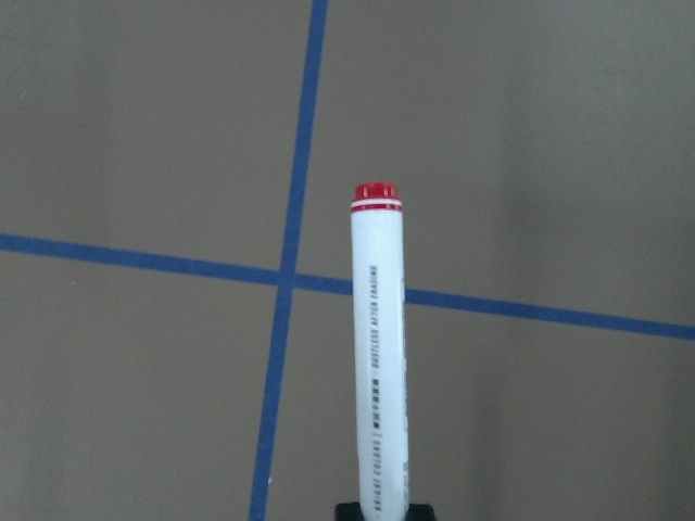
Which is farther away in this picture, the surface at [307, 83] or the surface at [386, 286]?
The surface at [307, 83].

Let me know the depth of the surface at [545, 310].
~35.8 centimeters.

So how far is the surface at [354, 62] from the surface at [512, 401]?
~25.9 centimeters.

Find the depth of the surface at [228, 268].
~32.8 centimeters.

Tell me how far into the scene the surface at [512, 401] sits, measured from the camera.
~35.1 centimeters.

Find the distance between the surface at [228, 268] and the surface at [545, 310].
~22.2 centimeters.

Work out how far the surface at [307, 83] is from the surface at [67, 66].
~15.3 centimeters.

